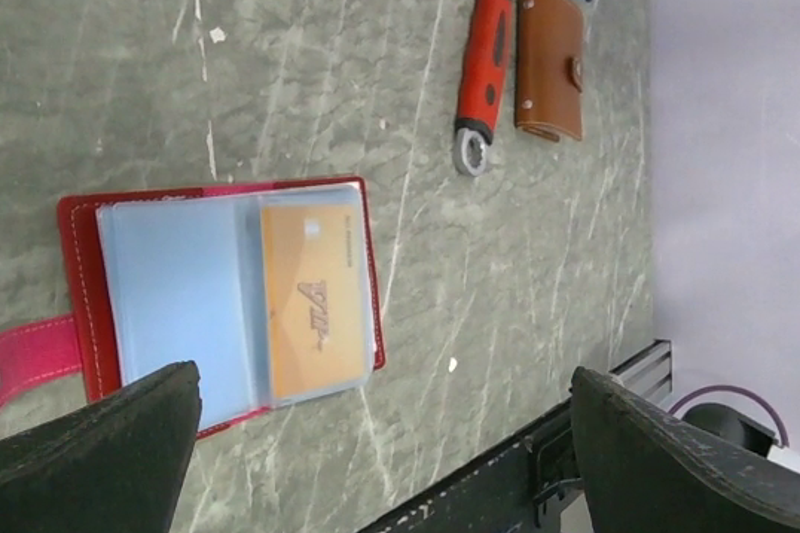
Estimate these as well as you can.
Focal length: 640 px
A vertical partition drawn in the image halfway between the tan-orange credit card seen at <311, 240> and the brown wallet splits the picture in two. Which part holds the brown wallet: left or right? right
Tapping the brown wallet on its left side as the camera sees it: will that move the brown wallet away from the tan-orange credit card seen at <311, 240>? yes
